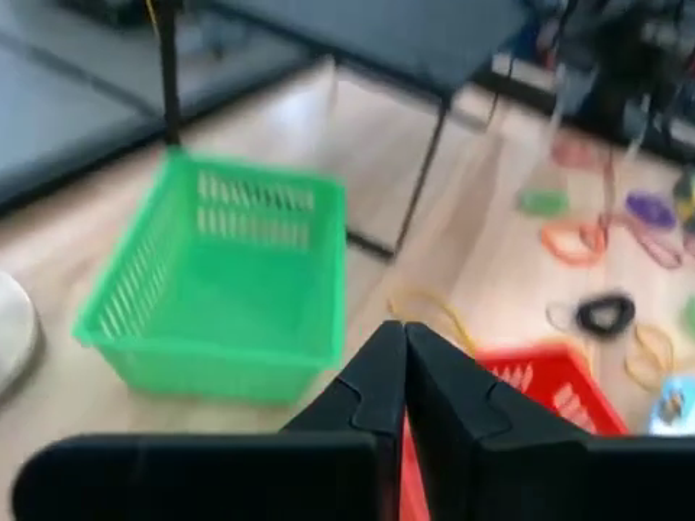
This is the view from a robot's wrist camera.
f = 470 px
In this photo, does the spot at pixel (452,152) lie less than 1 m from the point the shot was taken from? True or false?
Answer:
true
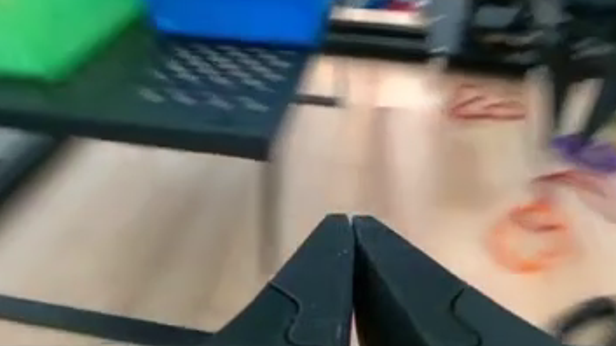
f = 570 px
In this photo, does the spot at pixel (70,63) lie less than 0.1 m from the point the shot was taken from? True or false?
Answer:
false
